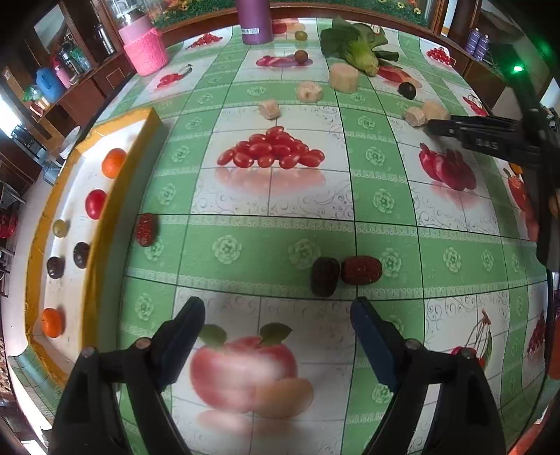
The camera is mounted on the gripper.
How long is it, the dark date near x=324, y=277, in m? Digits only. 0.027
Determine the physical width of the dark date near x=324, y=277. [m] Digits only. 0.019
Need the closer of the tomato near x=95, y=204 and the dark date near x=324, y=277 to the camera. dark date
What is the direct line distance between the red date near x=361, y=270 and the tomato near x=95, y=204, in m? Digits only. 0.251
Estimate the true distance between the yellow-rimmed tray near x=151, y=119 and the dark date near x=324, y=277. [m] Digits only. 0.223
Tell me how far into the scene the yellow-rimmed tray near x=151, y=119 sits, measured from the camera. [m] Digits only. 0.170
